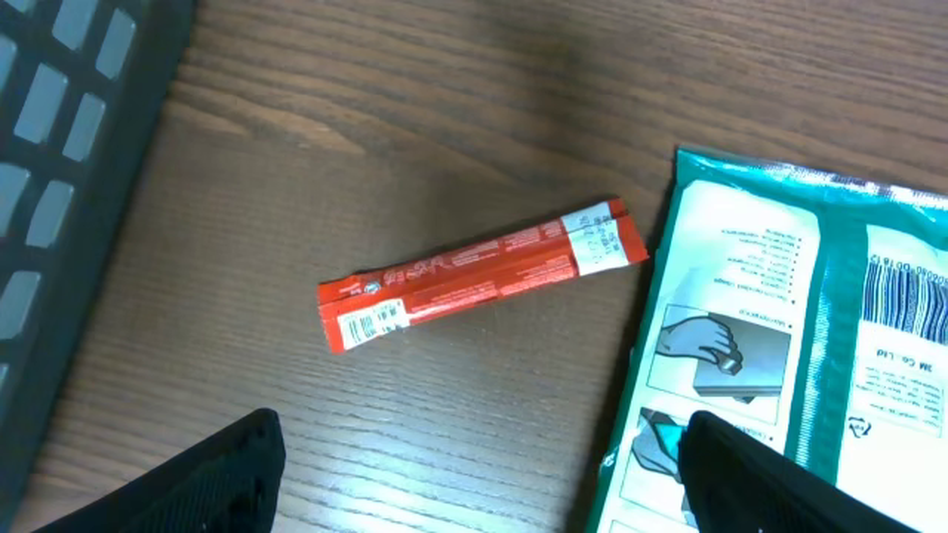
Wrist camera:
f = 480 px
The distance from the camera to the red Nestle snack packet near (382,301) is 231mm.
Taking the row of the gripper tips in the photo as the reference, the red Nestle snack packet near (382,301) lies above it.
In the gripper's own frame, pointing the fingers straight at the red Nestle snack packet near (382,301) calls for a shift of 44mm to the left and 44mm down.
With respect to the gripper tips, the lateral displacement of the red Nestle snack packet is 44mm to the left.
